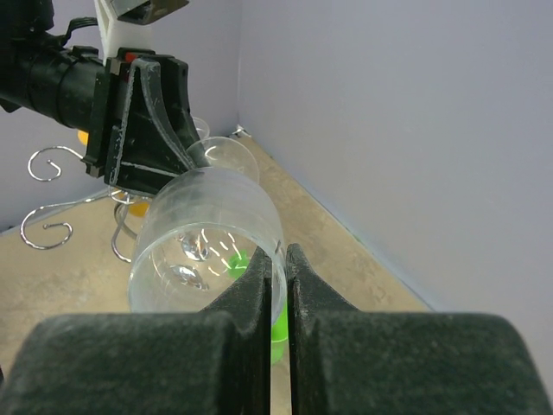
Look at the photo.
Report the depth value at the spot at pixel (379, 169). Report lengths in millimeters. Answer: about 688 millimeters
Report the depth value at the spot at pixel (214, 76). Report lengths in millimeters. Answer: about 866 millimeters
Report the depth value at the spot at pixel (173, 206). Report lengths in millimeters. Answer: about 143 millimeters
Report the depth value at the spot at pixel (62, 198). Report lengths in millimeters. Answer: about 804 millimeters
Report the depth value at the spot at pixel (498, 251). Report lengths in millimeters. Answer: about 565 millimeters
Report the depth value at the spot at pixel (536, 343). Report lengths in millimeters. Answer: about 583 millimeters
